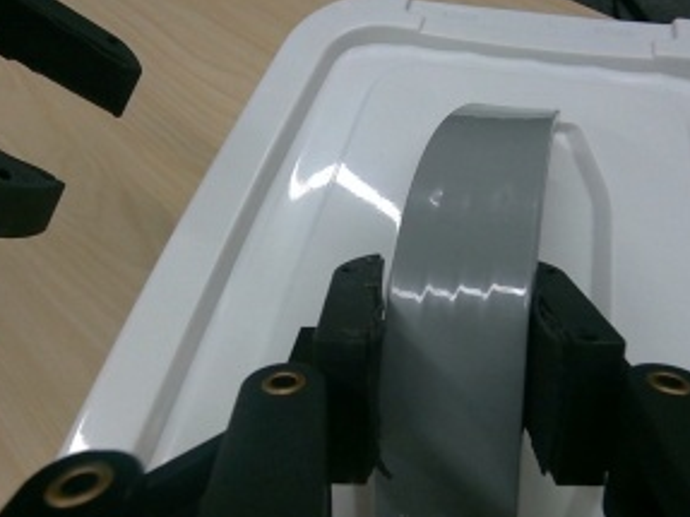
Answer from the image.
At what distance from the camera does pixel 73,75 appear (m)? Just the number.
0.174
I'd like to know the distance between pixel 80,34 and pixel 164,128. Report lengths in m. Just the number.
0.203
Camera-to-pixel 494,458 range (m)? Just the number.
0.077
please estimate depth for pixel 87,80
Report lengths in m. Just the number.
0.174
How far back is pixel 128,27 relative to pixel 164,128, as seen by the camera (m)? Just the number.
0.067
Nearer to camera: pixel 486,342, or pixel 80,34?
pixel 486,342
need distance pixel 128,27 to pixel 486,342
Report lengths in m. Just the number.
0.442
